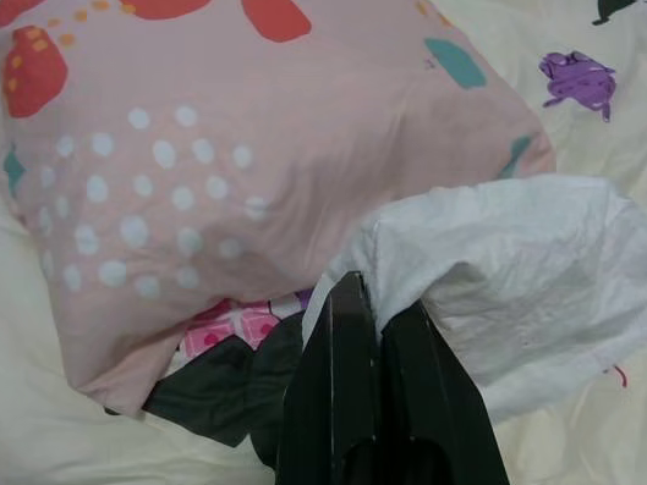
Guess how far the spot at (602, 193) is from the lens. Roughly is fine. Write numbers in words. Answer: twelve centimetres
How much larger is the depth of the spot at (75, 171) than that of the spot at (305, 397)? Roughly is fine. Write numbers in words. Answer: twenty centimetres
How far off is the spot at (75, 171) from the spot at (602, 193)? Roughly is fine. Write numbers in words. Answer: twenty-six centimetres
